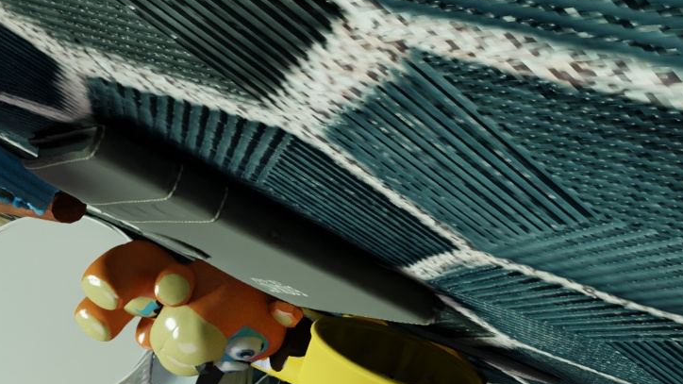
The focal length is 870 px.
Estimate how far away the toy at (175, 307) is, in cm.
63.9
